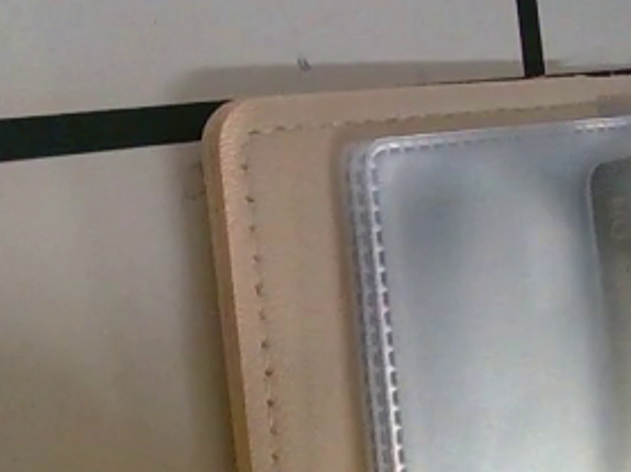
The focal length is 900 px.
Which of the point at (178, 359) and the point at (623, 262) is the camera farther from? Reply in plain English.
The point at (623, 262), it's more distant.
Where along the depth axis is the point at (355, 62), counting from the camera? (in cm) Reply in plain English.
Somewhere near 10.5 cm.
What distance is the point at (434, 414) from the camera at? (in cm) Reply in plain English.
Around 10.1 cm.
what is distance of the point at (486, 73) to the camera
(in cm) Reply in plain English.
Around 11.6 cm.
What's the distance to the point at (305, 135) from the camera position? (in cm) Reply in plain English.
It's about 9.6 cm away.
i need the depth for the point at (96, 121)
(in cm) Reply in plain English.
Looks like 8.7 cm.
